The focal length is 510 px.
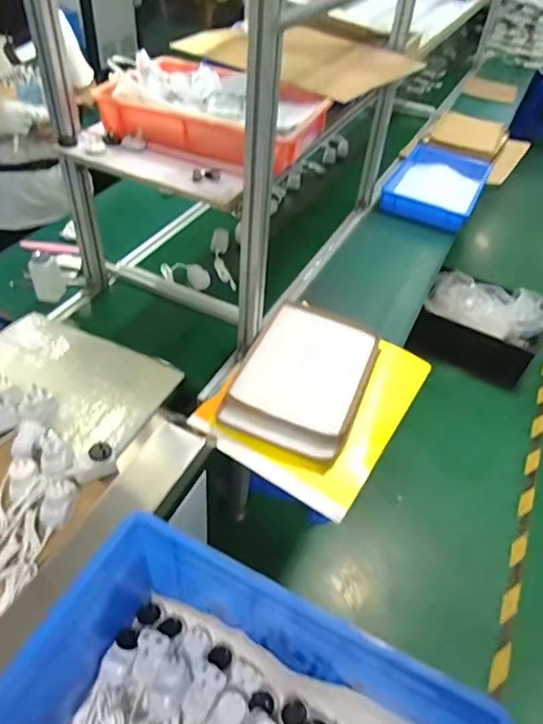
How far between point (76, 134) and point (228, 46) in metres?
0.480

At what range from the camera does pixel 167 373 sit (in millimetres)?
1075

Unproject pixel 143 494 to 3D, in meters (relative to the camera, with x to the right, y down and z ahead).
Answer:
(-0.411, 0.426, 1.642)

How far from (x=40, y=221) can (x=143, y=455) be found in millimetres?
774

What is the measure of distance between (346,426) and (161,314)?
67.2 cm

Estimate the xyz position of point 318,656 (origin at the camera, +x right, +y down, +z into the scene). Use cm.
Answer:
(6.7, 42.3, 73.3)

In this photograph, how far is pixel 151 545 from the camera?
75.9 centimetres

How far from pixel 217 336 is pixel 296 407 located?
502 millimetres

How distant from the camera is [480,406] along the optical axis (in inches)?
81.33

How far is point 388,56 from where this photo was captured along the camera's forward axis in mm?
1310

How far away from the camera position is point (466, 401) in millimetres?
2064

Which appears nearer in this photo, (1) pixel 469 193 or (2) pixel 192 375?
(2) pixel 192 375

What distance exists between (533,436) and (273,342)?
1.471m

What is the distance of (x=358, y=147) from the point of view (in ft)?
6.522

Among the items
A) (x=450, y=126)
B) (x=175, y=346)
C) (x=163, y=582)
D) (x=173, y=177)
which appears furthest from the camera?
(x=450, y=126)

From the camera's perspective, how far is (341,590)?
153.6 centimetres

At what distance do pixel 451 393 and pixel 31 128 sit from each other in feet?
5.589

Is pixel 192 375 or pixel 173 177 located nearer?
pixel 173 177

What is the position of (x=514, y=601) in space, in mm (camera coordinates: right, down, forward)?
(722, 712, 1517)

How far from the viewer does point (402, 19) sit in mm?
1295

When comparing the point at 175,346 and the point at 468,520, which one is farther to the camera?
the point at 468,520

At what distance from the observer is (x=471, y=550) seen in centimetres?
181.7

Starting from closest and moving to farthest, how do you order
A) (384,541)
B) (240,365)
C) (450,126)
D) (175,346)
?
(240,365), (175,346), (384,541), (450,126)
